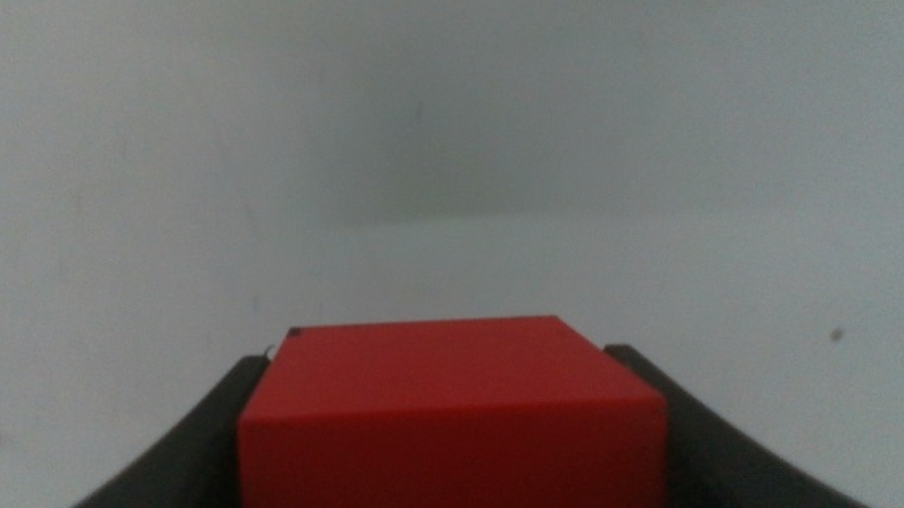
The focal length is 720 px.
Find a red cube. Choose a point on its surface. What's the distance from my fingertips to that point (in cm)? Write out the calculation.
Where the fingertips would meet: at (447, 398), depth ~ 11.9 cm
Red cube: at (471, 413), depth ~ 8.9 cm
Forward = object depth - fingertip depth = 8.9 - 11.9 = -3.0 cm
Right of the fingertips ~ 0.2 cm
Down from the fingertips ~ -0.5 cm
Total distance = sqrt(forward**2 + right**2 + down**2) = sqrt((-3.0)**2 + 0.2**2 + (-0.5)**2) = 3.0 cm
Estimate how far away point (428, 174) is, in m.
0.21
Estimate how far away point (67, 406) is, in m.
0.20
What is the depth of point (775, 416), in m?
0.22
